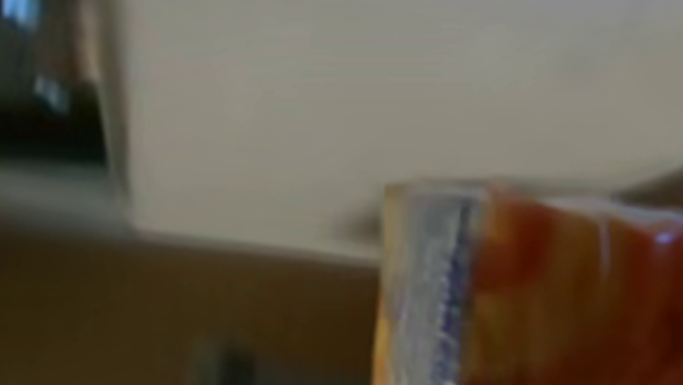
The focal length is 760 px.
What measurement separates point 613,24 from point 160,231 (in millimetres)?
707

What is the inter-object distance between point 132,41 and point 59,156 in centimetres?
55.6

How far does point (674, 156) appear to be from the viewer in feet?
1.49

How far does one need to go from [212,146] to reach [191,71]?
0.446ft

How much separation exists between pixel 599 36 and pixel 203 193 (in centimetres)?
46.5

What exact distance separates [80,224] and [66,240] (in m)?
0.02

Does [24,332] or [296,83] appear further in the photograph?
[24,332]

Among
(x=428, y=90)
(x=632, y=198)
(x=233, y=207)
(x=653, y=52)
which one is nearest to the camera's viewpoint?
(x=653, y=52)

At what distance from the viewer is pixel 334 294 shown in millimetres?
951

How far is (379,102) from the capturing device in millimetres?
437

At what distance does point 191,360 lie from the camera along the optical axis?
904 mm

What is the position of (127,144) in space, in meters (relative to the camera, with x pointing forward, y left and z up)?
(0.596, 0.155, 0.034)

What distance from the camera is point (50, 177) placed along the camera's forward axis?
92.4 centimetres

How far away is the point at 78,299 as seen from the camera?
2.949 feet

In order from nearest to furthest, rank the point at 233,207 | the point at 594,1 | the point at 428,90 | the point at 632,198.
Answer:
the point at 594,1
the point at 428,90
the point at 632,198
the point at 233,207

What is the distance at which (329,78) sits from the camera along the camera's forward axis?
417 millimetres

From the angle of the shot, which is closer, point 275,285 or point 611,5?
point 611,5

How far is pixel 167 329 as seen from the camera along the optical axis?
35.76 inches

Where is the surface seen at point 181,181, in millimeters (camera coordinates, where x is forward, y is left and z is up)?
(679, 133, 8)

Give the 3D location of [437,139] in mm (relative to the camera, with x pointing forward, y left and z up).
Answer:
(485, -62, 33)

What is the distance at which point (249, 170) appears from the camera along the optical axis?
24.30 inches

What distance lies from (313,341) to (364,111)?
0.53 metres
